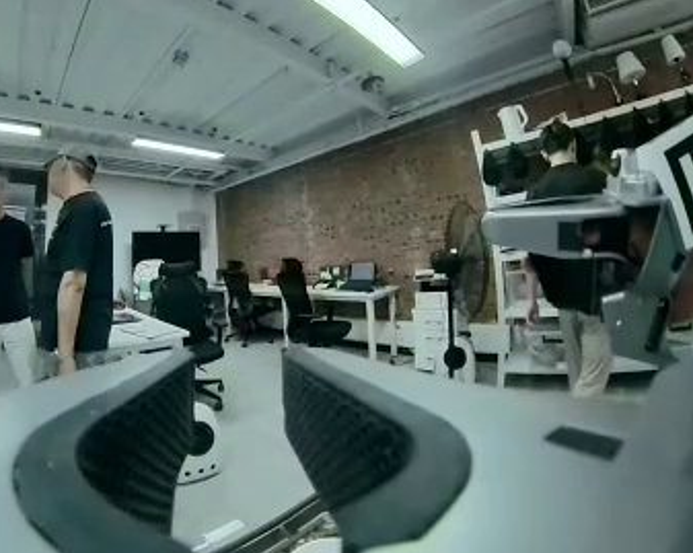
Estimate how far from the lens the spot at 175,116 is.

about 2.852 metres

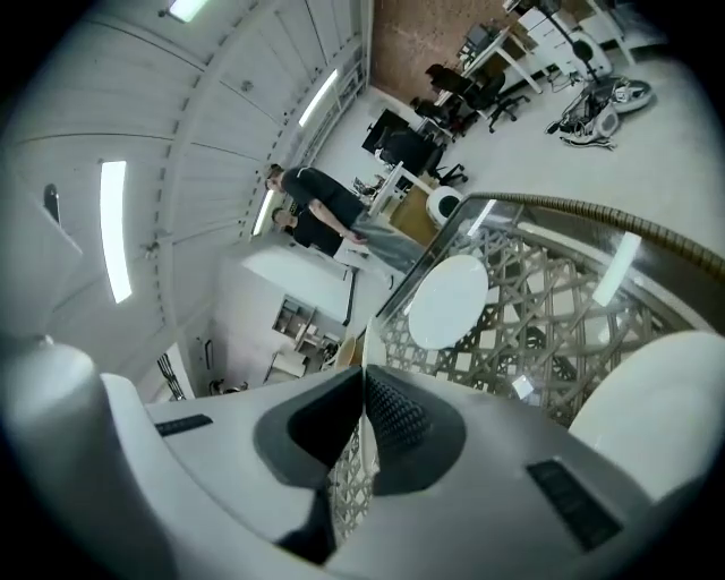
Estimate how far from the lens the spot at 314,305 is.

about 3.106 metres

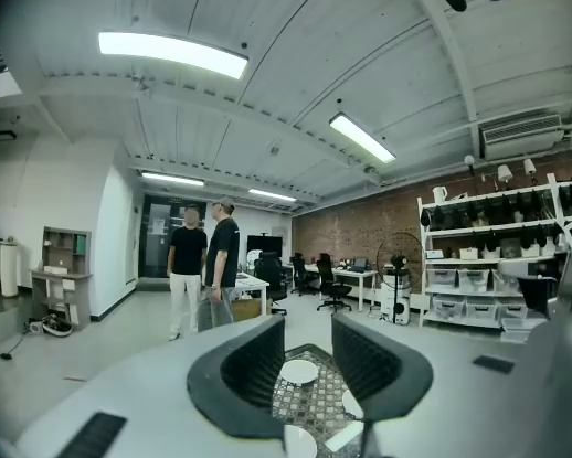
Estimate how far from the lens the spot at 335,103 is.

about 1.663 metres

